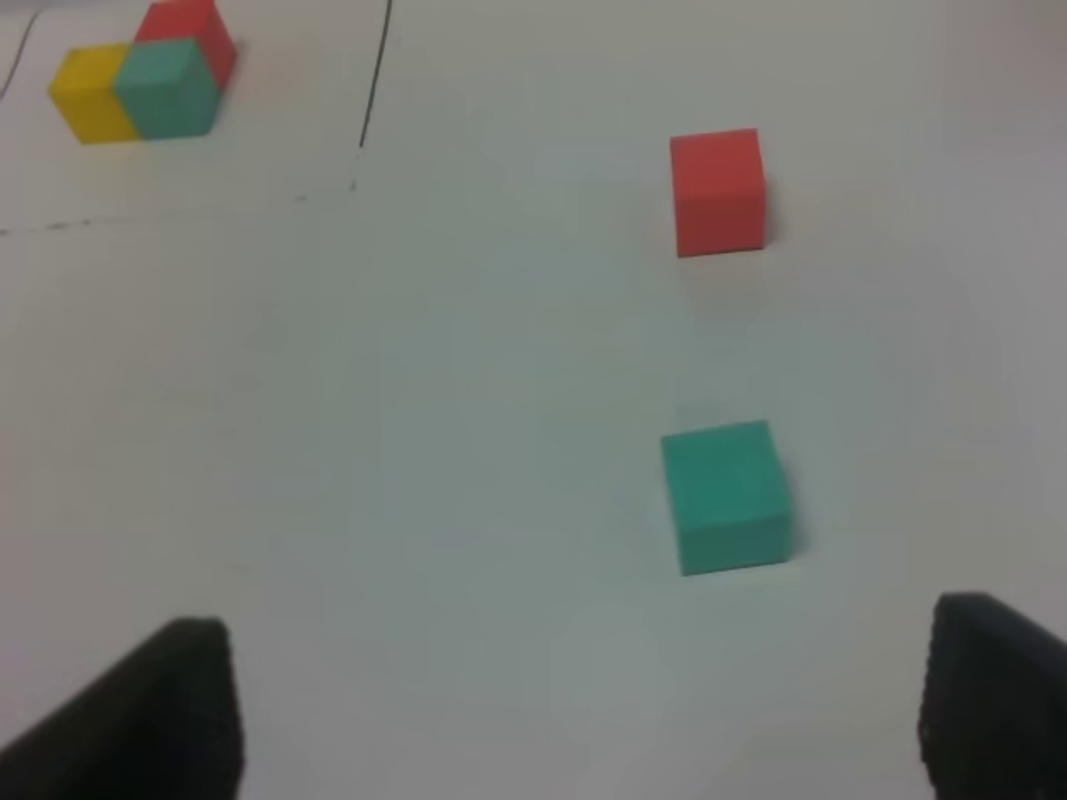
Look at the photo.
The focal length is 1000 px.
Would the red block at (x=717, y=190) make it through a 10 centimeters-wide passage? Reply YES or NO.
YES

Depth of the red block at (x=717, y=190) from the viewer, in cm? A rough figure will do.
45 centimeters

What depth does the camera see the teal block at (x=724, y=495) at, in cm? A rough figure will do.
36 centimeters

